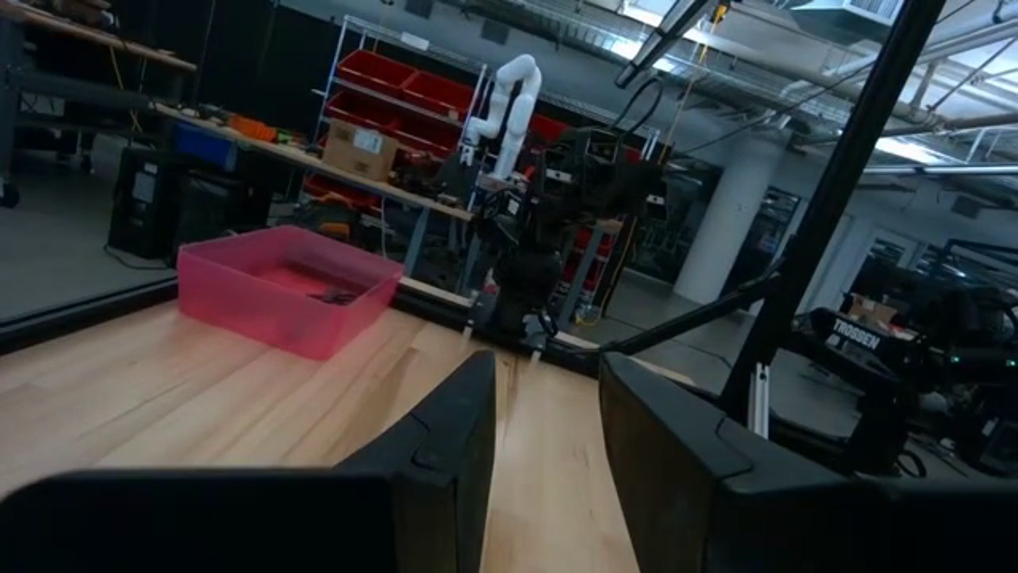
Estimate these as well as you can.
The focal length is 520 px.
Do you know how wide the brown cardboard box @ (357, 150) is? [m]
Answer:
0.246 meters
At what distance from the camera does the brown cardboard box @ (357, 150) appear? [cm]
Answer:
267.7 centimeters
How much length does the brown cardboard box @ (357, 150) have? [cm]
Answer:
35.4 centimeters
